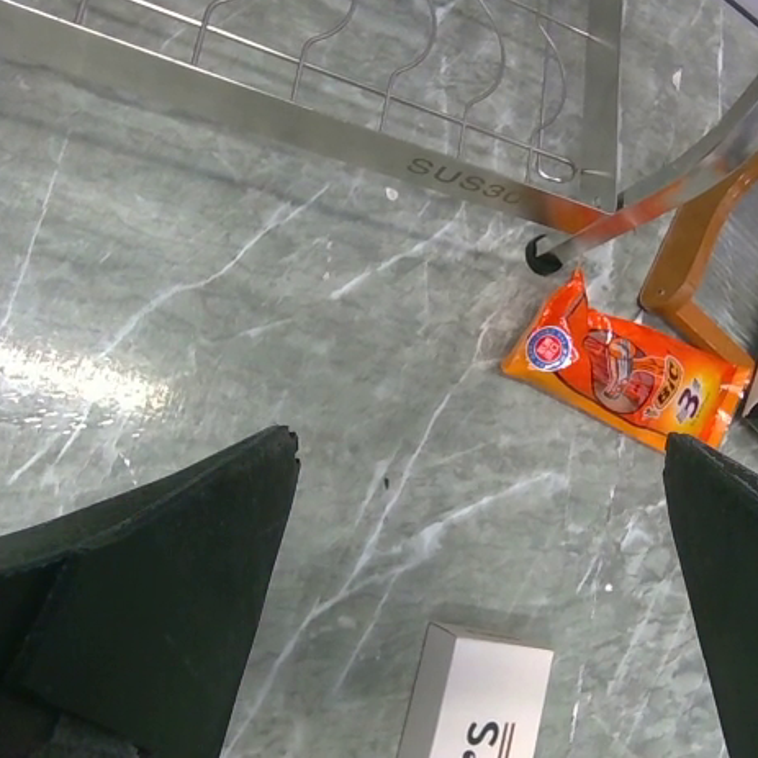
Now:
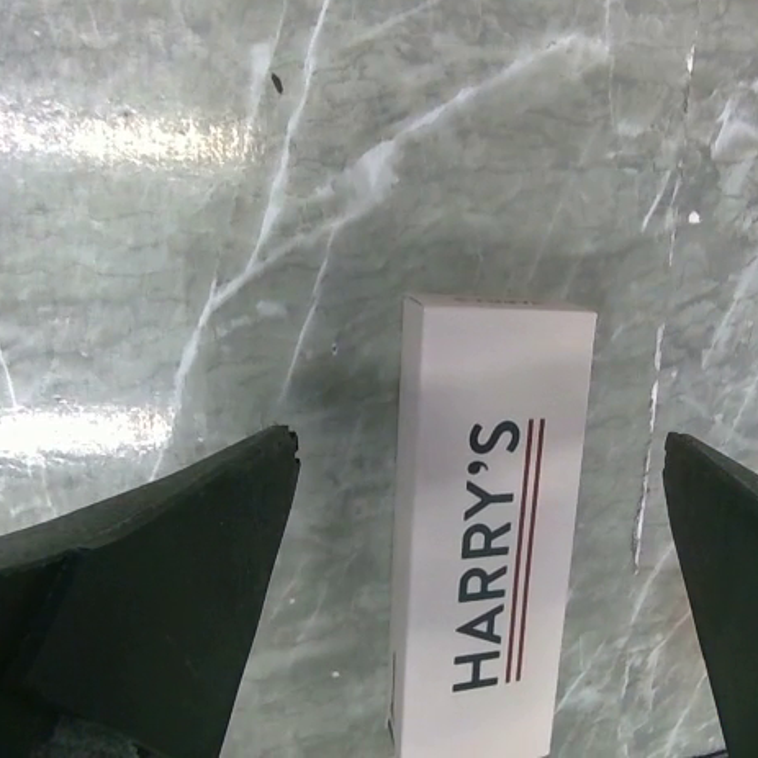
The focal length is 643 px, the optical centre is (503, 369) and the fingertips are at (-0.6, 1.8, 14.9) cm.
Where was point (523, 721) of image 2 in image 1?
out of view
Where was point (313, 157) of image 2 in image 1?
[395, 528]
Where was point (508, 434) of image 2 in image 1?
[491, 732]
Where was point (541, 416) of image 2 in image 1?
[513, 721]
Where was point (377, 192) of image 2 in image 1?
[426, 552]
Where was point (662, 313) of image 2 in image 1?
[584, 651]
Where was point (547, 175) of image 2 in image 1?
[525, 552]
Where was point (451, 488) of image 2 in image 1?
out of view
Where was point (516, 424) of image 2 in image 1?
[497, 725]
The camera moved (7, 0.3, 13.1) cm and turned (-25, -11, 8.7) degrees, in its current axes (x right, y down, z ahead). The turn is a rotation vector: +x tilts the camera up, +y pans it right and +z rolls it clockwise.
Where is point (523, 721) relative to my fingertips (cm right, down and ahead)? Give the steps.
In image 1: out of view, so can't triangulate
Estimated depth ~ 22.7 cm
Right of the camera ~ 0.7 cm
Down from the camera ~ 12.6 cm
From the fingertips = (right, down, depth) - fingertips = (0.7, 12.6, 22.7) - (-0.6, 1.8, 14.9) = (1.3, 10.8, 7.8) cm
Between the fingers? no
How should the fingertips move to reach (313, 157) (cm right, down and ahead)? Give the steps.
In image 1: (395, 528)
Lens distortion: small
Corrected for the turn = (395, 528) rotated by (25, 11, -8.7) degrees = (525, 248)
Shift in x = 525 - 313 = 212 px
Pixels from centre = 525 - 503 = 22 px
Depth = (focal length * move right - pixels from centre * move ahead) / shift = (643 * 7 - 22 * 13.1) / 212 = (4501 - 288.2) / 212 = 4212.8 / 212 = 19.9 cm
Right of the camera = (x - centre x) * depth / focal length = (313 - 503) * 19.9 / 643 = -5.9 cm
Down from the camera = (y - centre y) * depth / focal length = (157 - 369) * 19.9 / 643 = -6.6 cm
From the fingertips = (right, down, depth) - fingertips = (-5.9, -6.6, 19.9) - (-0.6, 1.8, 14.9) = (-5.3, -8.4, 5.0) cm
Between the fingers? no
